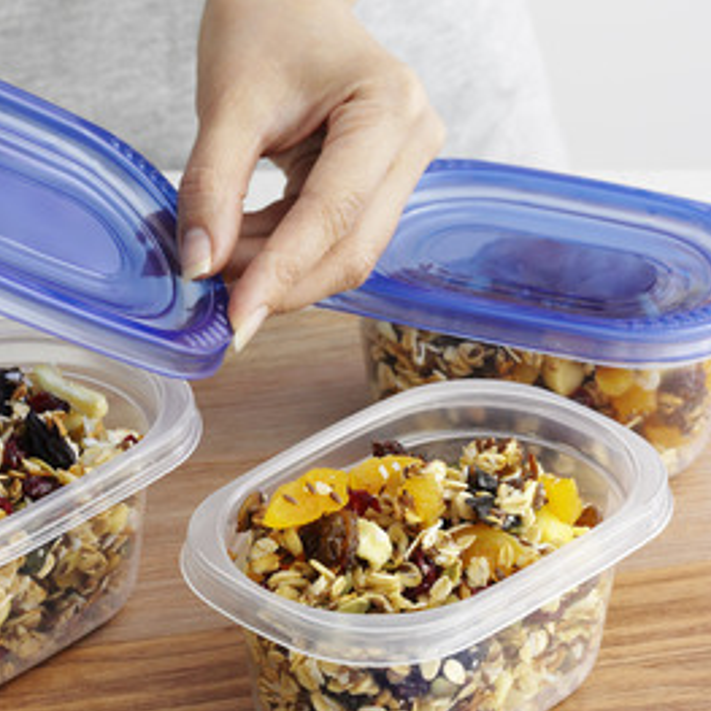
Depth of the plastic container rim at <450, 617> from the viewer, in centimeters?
Somewhere near 80.1 centimetres.
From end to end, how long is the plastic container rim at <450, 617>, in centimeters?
close to 12.9 centimetres
